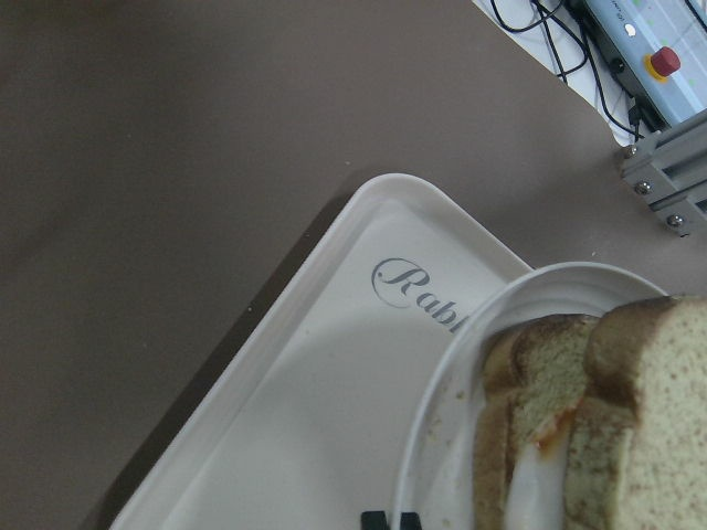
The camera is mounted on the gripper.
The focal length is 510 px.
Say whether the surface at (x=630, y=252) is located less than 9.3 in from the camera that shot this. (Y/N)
N.

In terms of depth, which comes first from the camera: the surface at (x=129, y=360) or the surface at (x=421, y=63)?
The surface at (x=129, y=360).

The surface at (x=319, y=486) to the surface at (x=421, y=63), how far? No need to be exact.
9 in.

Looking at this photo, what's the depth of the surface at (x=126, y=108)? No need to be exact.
8 in.

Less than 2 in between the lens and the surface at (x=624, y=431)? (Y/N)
N.

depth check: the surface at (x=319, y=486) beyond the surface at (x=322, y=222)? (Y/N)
N.

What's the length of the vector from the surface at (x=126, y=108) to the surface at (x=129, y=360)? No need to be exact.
4 in.

